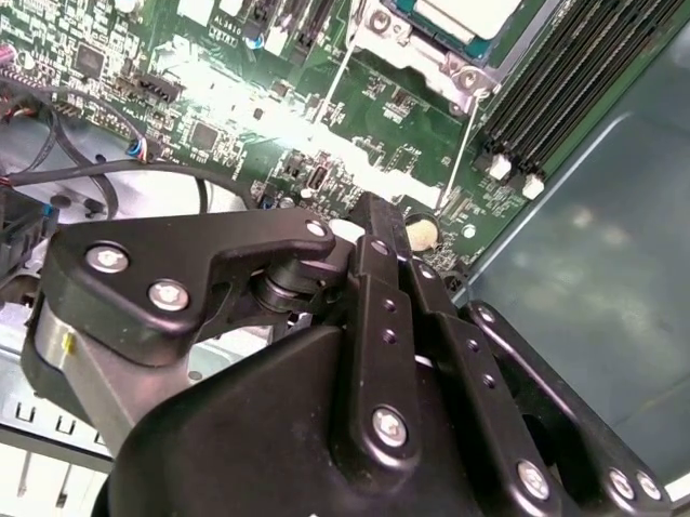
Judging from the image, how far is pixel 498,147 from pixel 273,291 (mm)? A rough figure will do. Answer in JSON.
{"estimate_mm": 145}

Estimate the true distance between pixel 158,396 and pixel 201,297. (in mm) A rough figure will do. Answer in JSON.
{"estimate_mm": 18}

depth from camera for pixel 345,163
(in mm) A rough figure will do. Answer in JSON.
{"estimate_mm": 221}

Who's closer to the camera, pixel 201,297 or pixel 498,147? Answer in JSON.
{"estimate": "pixel 201,297"}

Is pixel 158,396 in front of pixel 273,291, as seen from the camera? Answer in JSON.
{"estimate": true}

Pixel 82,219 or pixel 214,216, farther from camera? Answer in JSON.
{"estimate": "pixel 82,219"}

